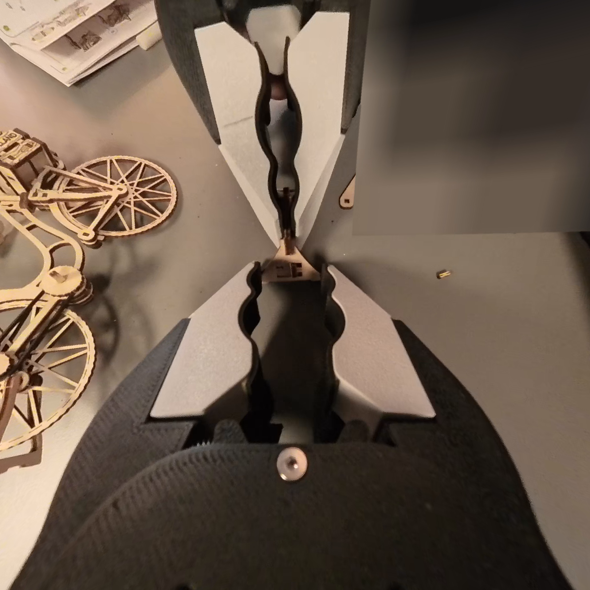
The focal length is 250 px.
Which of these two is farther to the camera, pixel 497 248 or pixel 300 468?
pixel 497 248

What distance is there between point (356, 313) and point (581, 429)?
0.138 m

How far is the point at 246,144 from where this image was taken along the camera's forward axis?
0.118m

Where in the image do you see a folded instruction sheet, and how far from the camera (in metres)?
[70,44], 0.207 metres

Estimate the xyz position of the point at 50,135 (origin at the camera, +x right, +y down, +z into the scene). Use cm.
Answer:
(-18.9, -12.3, 19.1)

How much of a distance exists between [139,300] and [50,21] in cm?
25.8

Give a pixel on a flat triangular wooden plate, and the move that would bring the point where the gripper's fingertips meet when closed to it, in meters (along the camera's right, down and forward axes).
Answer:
(287, 269), offset (-0.005, 0.001, -0.008)

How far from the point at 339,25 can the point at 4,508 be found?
0.268m

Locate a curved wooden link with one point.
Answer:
(348, 194)

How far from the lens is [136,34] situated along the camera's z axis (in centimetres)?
21.2

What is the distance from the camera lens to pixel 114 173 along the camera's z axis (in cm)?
17.6

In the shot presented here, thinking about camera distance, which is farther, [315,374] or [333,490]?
[315,374]

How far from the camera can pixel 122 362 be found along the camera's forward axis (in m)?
0.141

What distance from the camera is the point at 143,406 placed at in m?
0.064

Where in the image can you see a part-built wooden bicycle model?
(64, 255)

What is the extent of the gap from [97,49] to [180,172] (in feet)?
0.476

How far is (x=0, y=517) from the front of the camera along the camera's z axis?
0.120 m

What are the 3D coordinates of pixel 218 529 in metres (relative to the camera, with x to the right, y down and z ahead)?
(-0.013, 0.040, 0.042)

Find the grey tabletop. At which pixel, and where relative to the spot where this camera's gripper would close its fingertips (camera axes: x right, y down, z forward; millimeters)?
(478,335), offset (104, 38, -12)

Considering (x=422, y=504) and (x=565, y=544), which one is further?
(x=565, y=544)

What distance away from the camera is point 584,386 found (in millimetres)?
131

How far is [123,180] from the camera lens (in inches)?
6.55

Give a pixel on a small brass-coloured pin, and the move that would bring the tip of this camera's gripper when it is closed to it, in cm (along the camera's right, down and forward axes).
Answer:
[443, 273], offset (8.9, 0.3, -0.4)
